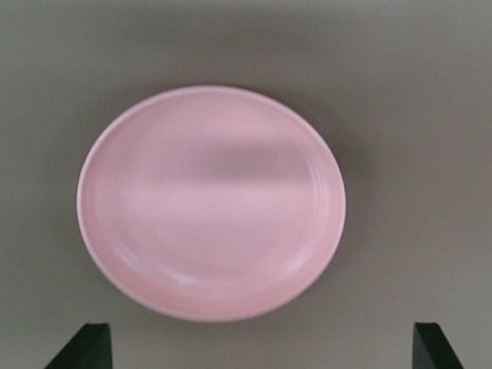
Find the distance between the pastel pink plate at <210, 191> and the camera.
roughly 40 cm
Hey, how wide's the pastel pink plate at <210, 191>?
roughly 20 cm
